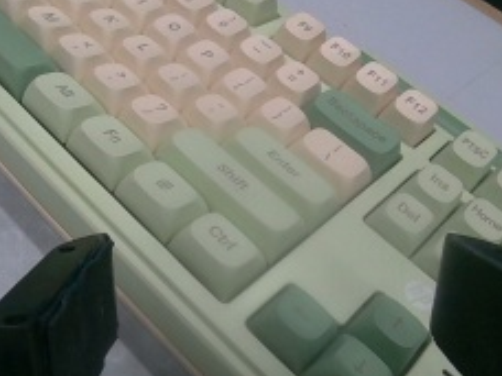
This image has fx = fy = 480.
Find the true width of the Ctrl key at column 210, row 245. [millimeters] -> 21 millimeters
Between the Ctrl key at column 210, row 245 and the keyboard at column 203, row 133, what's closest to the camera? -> the Ctrl key
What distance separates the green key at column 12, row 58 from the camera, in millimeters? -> 152 millimeters
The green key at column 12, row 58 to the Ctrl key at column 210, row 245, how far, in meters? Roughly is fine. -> 0.09 meters
